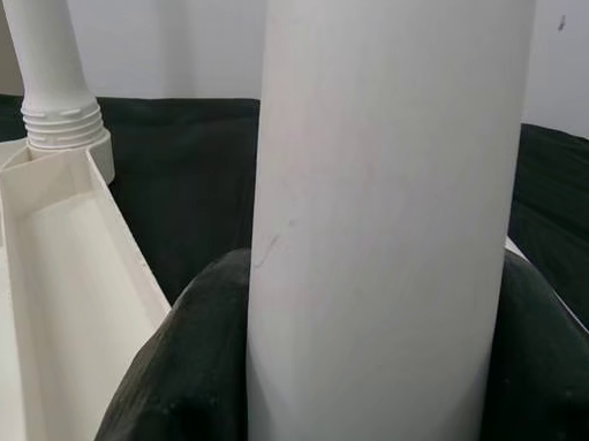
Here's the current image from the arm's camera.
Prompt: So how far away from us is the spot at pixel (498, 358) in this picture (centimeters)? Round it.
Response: 6 cm

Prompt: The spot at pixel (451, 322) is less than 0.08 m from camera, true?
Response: yes

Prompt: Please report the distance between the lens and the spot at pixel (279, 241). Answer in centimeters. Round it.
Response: 6 cm

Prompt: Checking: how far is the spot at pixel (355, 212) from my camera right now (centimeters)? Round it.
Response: 6 cm

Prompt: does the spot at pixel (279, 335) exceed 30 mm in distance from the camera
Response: yes

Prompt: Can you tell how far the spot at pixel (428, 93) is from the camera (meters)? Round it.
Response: 0.06 m

